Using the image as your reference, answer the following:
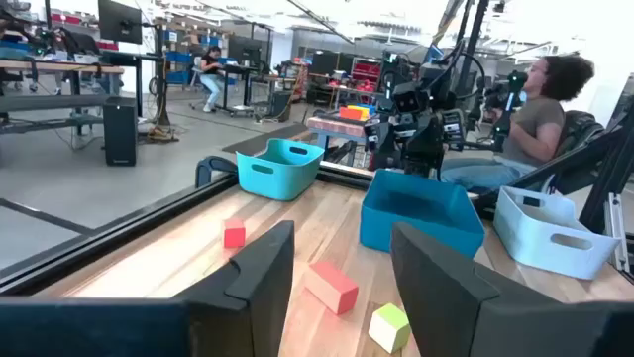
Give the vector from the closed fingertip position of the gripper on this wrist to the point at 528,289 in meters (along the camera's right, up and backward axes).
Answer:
(0.032, -0.003, 0.046)

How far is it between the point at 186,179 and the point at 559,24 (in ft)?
14.057

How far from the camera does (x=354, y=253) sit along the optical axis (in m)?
0.478

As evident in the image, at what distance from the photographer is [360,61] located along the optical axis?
173.30 inches

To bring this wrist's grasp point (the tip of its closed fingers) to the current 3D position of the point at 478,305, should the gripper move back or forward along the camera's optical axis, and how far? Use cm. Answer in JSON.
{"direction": "back", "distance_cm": 5.1}

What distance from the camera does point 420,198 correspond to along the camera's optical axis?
697mm

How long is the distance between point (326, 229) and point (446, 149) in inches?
13.13

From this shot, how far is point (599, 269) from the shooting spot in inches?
19.36

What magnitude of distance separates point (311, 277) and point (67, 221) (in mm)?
2269

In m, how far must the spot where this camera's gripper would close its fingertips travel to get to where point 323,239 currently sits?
0.401

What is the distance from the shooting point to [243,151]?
385.4cm

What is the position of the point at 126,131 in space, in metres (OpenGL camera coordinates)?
(-1.825, 0.474, -3.015)

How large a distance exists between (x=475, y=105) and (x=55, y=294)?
2.176 ft

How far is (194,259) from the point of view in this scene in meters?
0.408

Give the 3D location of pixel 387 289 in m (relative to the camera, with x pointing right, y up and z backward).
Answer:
(0.087, -0.137, -0.407)

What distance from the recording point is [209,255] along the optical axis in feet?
1.378

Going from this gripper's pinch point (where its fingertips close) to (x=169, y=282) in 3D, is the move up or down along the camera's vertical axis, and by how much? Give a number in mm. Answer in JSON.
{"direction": "down", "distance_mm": 95}

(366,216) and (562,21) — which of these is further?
(562,21)

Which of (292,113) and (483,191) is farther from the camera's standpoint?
(292,113)

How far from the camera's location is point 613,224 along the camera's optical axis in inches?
23.56

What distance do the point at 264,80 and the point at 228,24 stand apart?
93.6 cm

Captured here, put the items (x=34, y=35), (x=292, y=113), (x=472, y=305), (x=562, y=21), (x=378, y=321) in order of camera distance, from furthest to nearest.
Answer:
1. (x=292, y=113)
2. (x=562, y=21)
3. (x=34, y=35)
4. (x=378, y=321)
5. (x=472, y=305)

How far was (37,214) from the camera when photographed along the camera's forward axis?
2020 millimetres

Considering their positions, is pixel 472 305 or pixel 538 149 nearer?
pixel 472 305

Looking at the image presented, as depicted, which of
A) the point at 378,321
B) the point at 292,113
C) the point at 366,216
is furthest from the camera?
the point at 292,113

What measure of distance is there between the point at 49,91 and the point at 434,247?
4.418 metres

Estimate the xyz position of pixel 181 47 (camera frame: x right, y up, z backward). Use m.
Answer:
(-1.987, 1.943, -4.613)
